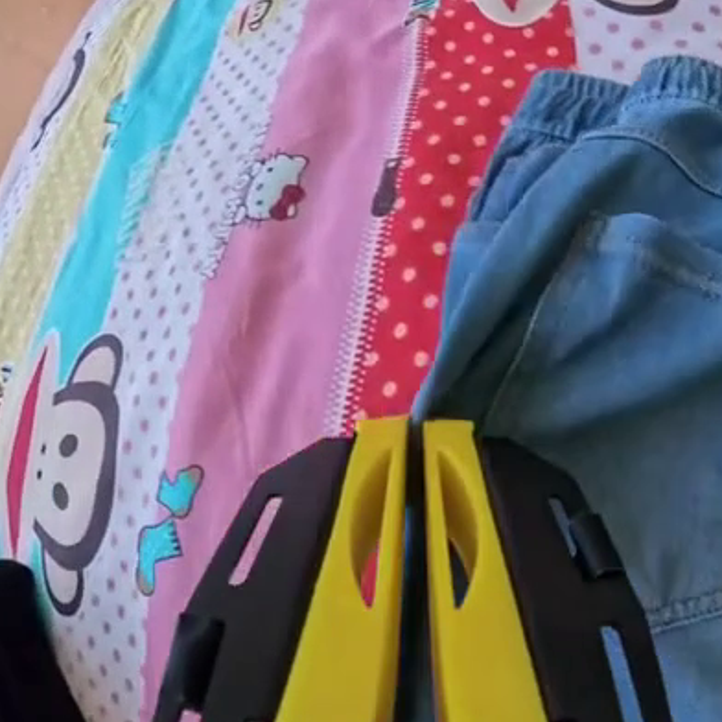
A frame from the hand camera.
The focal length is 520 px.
Query: What's the distance to the surface at [372, 255] from the camera position?
A: 26.7 cm
B: 45.4 cm
Result: A
Query: Compute the depth of the surface at [238, 129] in camera coordinates.
A: 3.4 cm
B: 7.5 cm
C: 16.3 cm
D: 35.7 cm
Result: D
Query: For this image, determine the depth of the surface at [291, 326].
A: 14.9 cm
B: 27.4 cm
C: 8.1 cm
D: 4.4 cm
Result: B
Query: Depth-wise, which is further back, the surface at [419, 6] or the surface at [422, 140]?
A: the surface at [419, 6]
B: the surface at [422, 140]
Result: A
Query: i need the depth for the surface at [347, 174]
A: 11.5 cm
B: 18.4 cm
C: 29.5 cm
D: 47.1 cm
Result: C
Query: For this image, is the surface at [577, 10] less than 40 cm away from the camera?
A: No
B: Yes
Result: B
Query: How far is the surface at [577, 10] from the surface at [291, 326]?
A: 49.9 cm
B: 97.4 cm
C: 25.6 cm
Result: C
Query: what is distance between the surface at [238, 129] and the surface at [347, 174]
A: 20.0 cm
B: 11.8 cm
Result: B
